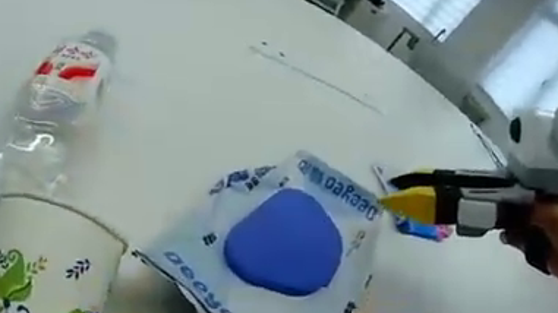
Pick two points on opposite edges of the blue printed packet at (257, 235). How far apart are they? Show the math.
True size ≈ 12.2 cm
Edges: (208, 194), (347, 311)
Size in pixels = √((347 - 208)² + (311 - 194)²) = 182 px
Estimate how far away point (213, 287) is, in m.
0.155
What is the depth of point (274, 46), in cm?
48.1
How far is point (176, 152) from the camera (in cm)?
24.1
